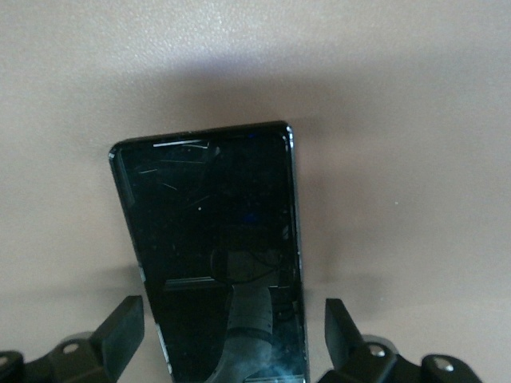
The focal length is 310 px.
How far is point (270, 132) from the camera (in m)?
0.12
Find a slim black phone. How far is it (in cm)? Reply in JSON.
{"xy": [208, 195], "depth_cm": 12.3}
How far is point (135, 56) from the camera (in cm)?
11.5
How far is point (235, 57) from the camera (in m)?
0.12
